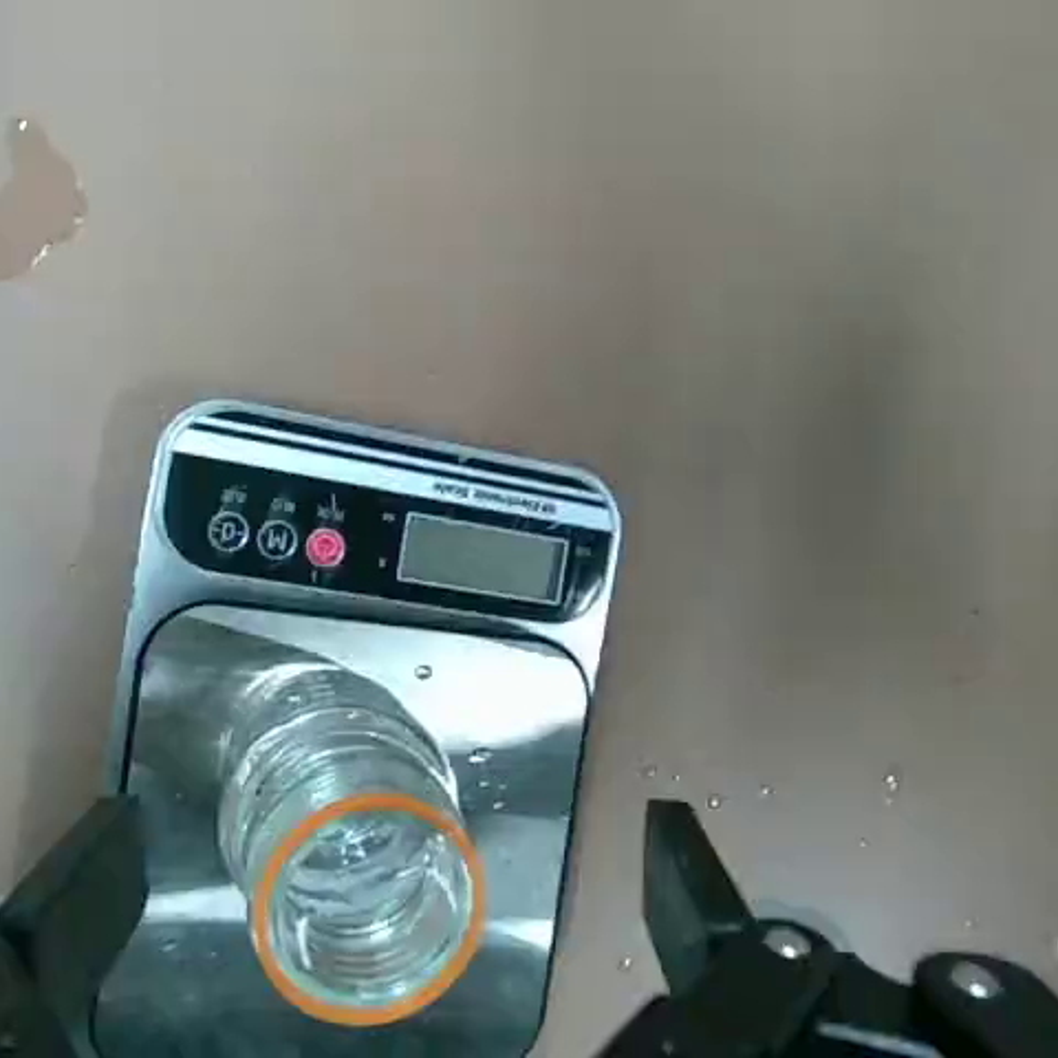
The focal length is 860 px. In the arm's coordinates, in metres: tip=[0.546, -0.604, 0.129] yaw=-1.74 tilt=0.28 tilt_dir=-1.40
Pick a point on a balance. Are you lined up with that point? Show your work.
Balance: at (369, 611)
Where the gripper would land: (353, 738)
Error right in the image ≈ 0.012 m
Error up in the image ≈ 0.025 m
Image right, in the arm's axes = (cos(yaw), sin(yaw)) = (cos(-1.74), sin(-1.74)) = (-0.168, -0.986)
Image up, in the arm's axes = (-sin(yaw), cos(yaw)) = (0.986, -0.168)
Move = error right × image right + error up × image up = 0.012 × (-0.168, -0.986) + 0.025 × (0.986, -0.168) = (0.023, -0.016) m
Goal = tip + move = (0.546, -0.604) + (0.023, -0.016) = (0.569, -0.620) m
Distance to move = √(0.023² + (-0.016)²) = 0.028 m
Lined up (within 0.02 m)? 0.028 ≥ 0.02, so no
